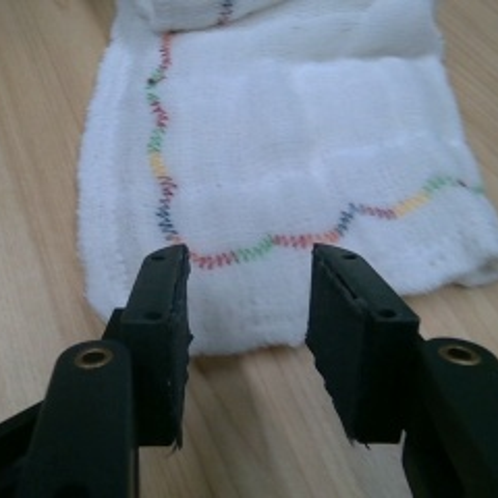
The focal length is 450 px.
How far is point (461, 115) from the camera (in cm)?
19.2
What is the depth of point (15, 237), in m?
0.141
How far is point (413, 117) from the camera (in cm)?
17.8
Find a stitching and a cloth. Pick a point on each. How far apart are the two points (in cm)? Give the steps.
Stitching: pixel (252, 254), depth ≈ 13.2 cm
Cloth: pixel (272, 140), depth ≈ 16.3 cm
Gap in the image plane ≈ 4.2 cm
Depth gap = 16.3 − 13.2 = 3.1 cm
Total distance = √(gap in the image plane² + depth gap²) = √(4.2² + 3.1²) = 5.2 cm
